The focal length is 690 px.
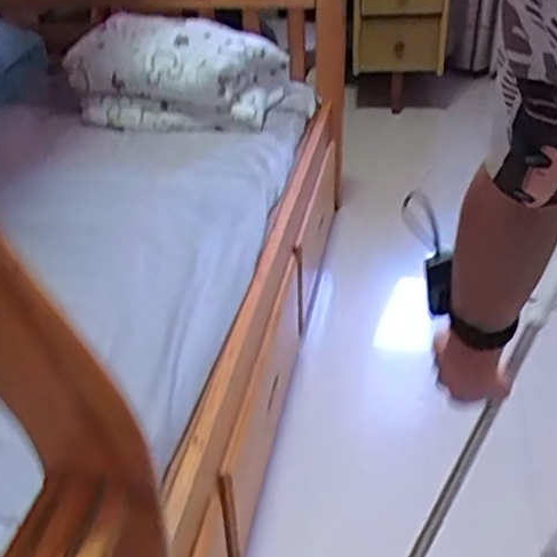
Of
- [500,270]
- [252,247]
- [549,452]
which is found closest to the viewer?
[500,270]

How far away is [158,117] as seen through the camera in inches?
62.08

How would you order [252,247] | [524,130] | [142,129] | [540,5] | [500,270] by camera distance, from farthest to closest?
[142,129] → [252,247] → [500,270] → [524,130] → [540,5]

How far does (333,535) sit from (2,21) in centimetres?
151.0

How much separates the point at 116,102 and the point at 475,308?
120.3cm

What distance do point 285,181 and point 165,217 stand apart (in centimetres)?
33.2

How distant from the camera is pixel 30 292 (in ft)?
1.39

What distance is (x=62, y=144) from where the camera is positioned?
58.93 inches

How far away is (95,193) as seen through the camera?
1.27 m

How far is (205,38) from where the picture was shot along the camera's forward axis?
166.4 centimetres

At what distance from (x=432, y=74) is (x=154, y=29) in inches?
55.00

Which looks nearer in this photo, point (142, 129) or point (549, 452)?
point (549, 452)

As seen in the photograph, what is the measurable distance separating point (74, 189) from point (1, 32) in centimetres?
76.0

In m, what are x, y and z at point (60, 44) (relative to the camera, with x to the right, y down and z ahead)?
(-0.596, -0.639, 1.882)

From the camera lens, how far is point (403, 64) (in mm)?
2667

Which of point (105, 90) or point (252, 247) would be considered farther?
point (105, 90)

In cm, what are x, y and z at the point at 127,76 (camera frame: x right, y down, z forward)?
(-35.2, -47.1, 161.1)

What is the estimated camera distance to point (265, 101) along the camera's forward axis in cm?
174.6

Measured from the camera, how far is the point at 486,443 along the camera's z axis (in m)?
0.86

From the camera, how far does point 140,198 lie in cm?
130.9

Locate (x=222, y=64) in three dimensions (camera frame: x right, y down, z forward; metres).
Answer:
(-0.129, -0.491, 1.596)

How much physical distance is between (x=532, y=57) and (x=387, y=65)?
2330 mm

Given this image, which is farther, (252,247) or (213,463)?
(252,247)
